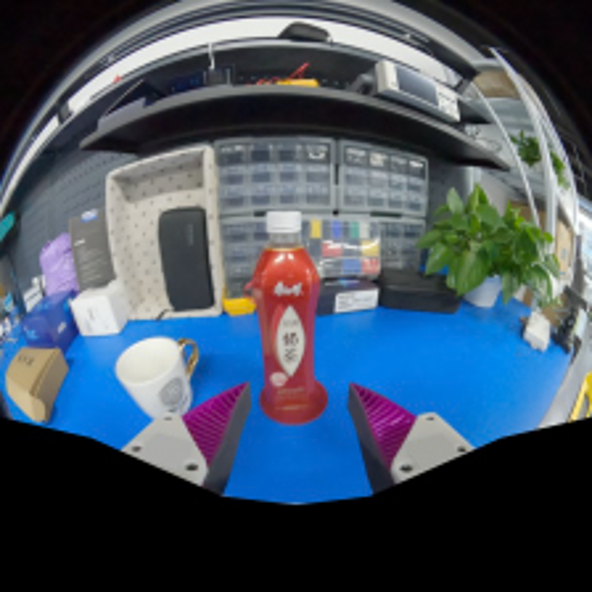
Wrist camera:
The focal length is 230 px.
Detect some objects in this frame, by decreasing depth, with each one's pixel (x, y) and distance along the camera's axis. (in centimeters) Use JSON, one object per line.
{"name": "clear plastic drawer cabinet", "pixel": [397, 236], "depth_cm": 57.3}
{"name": "clear plastic drawer cabinet", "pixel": [373, 181], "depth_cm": 49.9}
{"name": "black box", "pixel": [336, 297], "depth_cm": 46.9}
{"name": "clear plastic drawer cabinet", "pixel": [255, 173], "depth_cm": 45.9}
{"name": "black box", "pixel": [421, 292], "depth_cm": 45.5}
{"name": "black rectangular case", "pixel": [183, 233], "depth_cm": 39.0}
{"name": "white mug", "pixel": [151, 371], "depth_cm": 24.9}
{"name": "red drink bottle", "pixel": [284, 284], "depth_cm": 20.9}

